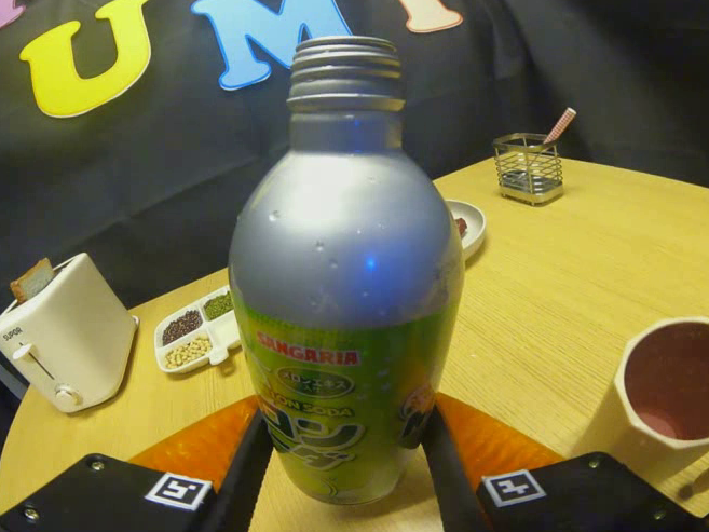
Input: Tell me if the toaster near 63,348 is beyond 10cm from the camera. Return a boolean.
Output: True
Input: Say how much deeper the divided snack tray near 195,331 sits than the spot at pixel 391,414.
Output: About 29.7cm.
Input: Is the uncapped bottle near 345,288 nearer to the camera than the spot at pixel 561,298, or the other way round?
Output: The uncapped bottle near 345,288.
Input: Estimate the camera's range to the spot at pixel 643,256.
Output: About 31.0cm.
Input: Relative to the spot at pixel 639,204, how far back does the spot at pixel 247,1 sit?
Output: About 12.4cm.
